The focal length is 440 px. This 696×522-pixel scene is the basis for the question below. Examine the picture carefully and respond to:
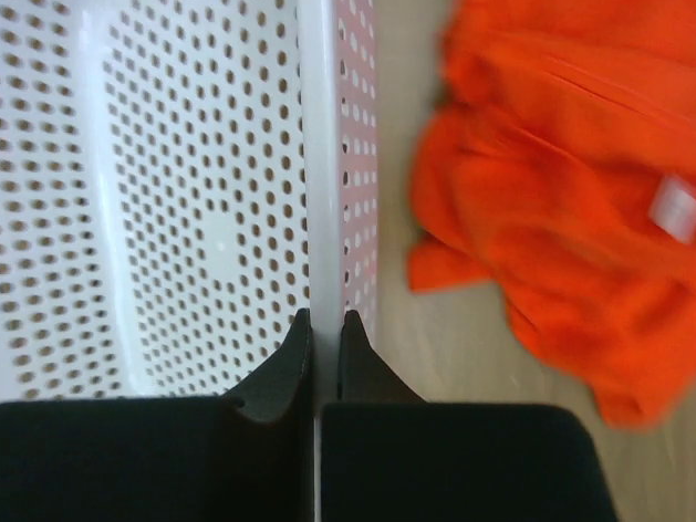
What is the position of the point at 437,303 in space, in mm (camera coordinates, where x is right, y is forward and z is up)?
(59, 290, -28)

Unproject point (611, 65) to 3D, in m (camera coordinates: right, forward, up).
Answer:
(0.122, 0.201, 0.091)

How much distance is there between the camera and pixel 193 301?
0.829ft

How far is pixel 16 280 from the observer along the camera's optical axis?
9.09 inches

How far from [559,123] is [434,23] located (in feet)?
0.33

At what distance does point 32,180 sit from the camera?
23.5cm

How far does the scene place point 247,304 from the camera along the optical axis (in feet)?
0.78

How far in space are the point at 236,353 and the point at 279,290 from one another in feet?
0.17

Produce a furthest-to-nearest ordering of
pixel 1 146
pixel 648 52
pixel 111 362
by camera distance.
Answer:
pixel 111 362
pixel 1 146
pixel 648 52

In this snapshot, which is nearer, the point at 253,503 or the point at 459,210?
the point at 253,503

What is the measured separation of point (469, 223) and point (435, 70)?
95 millimetres

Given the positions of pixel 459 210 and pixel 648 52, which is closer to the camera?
pixel 648 52

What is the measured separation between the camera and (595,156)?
0.20 m

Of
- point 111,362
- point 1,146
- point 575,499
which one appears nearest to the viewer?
point 575,499

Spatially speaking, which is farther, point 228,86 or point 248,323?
point 248,323

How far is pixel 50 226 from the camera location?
244 millimetres

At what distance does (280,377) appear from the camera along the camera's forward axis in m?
0.09

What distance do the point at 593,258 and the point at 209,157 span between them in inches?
8.05

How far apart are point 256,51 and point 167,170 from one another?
0.08 meters

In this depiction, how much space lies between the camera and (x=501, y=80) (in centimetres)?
22.8

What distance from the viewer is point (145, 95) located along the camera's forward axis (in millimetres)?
229

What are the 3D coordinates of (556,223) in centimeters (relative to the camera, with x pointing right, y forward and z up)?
(10.9, 22.9, 1.9)

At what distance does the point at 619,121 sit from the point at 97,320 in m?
0.30
